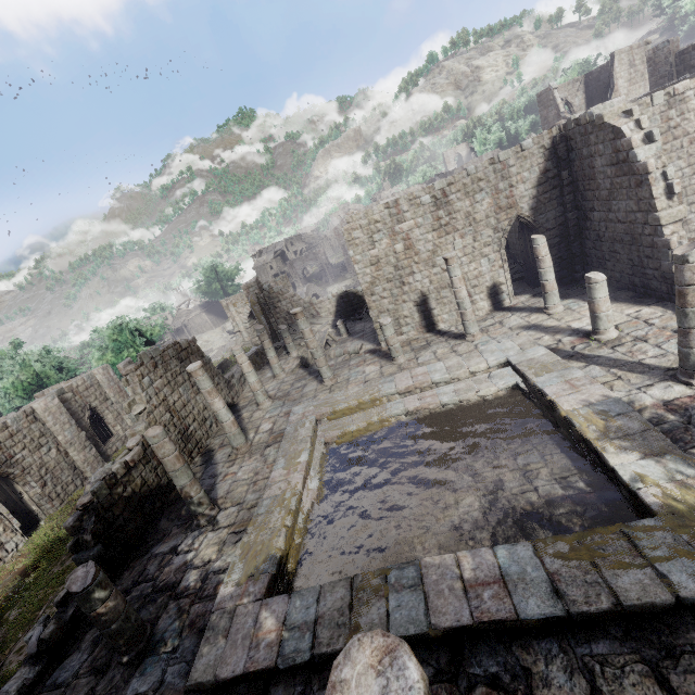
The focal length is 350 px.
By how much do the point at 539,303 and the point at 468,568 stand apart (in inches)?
540

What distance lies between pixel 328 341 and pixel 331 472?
1290cm

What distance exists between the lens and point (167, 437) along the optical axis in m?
10.1

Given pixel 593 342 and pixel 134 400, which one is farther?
pixel 134 400

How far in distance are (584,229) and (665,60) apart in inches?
710

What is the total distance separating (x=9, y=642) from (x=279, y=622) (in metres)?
12.7

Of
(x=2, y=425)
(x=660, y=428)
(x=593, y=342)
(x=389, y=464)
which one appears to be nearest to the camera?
(x=660, y=428)

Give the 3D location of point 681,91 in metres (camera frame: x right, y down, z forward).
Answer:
(13.72, -10.51, 14.28)

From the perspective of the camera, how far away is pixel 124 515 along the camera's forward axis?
1095 centimetres

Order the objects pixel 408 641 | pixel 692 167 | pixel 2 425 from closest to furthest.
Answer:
pixel 408 641 < pixel 692 167 < pixel 2 425

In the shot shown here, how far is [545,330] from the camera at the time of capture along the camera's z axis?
44.9 feet

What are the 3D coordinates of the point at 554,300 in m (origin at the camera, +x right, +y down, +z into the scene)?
(8.65, -1.98, 14.53)

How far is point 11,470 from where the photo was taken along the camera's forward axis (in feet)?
61.3

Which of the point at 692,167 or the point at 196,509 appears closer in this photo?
the point at 196,509

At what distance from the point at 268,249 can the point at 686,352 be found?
7710cm

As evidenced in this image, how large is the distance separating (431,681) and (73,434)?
25.4 metres

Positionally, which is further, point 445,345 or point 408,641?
point 445,345

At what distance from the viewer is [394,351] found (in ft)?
52.0

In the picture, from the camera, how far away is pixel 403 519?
8.34 metres

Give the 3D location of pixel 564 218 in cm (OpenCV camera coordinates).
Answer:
(1011, -601, 1622)

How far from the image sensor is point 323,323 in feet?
89.7

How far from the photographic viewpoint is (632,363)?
9930 millimetres

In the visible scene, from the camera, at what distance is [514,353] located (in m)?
12.3
